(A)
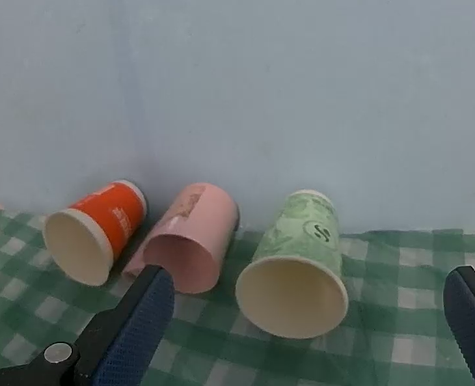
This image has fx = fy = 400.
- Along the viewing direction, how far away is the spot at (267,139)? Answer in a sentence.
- Looking through the camera, the spot at (267,139) is about 39.8 centimeters away.
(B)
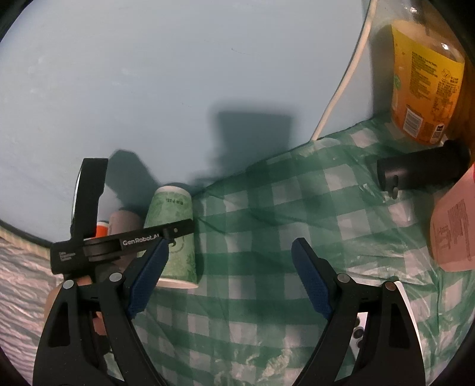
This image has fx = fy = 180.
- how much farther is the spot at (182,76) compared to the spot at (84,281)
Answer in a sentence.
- With the spot at (84,281) set to zero depth, the spot at (182,76) sits at 3.4 centimeters.
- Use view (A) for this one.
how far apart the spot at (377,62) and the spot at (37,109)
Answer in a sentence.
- The 3D distance between the spot at (377,62) and the spot at (37,109) comes to 40.4 centimeters.
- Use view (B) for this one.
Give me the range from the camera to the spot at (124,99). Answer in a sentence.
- The spot at (124,99) sits 14.2 centimeters from the camera.
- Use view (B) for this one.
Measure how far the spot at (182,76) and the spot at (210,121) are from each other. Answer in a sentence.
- A string stretched from the spot at (182,76) to the spot at (210,121) would measure 6.1 centimeters.
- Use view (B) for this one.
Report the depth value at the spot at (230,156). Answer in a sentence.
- The camera sees the spot at (230,156) at a depth of 24.0 centimeters.
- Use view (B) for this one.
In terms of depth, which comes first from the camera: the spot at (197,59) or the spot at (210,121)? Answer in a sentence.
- Depth-wise, of the spot at (197,59) and the spot at (210,121), the nearer is the spot at (197,59).
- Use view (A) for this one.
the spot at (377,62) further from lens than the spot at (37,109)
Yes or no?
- no
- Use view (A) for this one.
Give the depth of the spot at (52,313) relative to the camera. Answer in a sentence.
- The camera depth at the spot at (52,313) is 38.2 centimeters.
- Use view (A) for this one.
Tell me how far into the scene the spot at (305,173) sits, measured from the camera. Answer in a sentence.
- The distance from the camera to the spot at (305,173) is 40.7 centimeters.
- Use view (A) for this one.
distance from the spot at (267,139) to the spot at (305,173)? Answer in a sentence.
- The distance separating the spot at (267,139) and the spot at (305,173) is roughly 5.3 centimeters.
